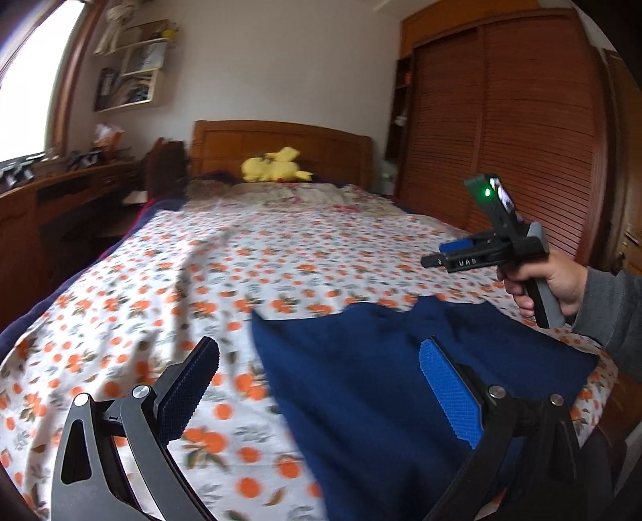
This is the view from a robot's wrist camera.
In terms of distance to the camera, between the point at <132, 312> and the point at <399, 115> the larger belongs to the point at <399, 115>.
Along the camera's viewing axis, the point at <350, 290> is 51.1 cm out.
Of the point at <202, 140> and the point at <142, 297>, the camera is closer to the point at <142, 297>.
The point at <181, 415> has a depth from the camera of 6.8 cm.
